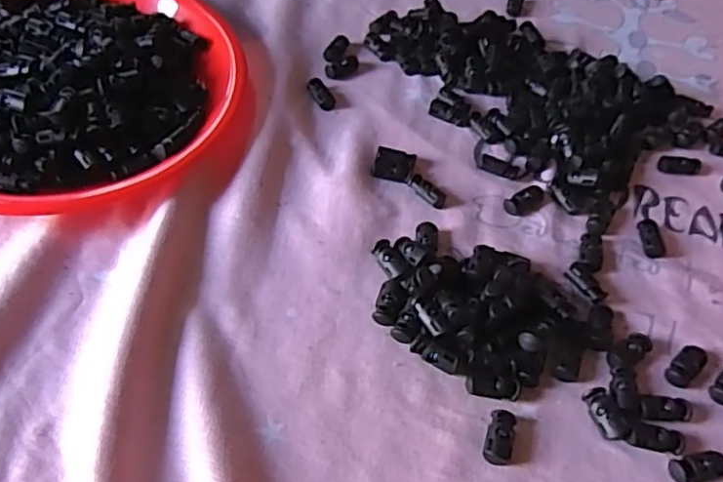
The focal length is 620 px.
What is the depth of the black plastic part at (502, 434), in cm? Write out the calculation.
Opposite edges: (505, 410), (495, 466)
Actual size ≈ 3.0 cm
Size in pixels = √((505 - 495)² + (466 - 410)²) = 57 px
Distance from the camera = focal length × actual size / size in pixels = 620 × 3.0 / 57 = 32.6 cm
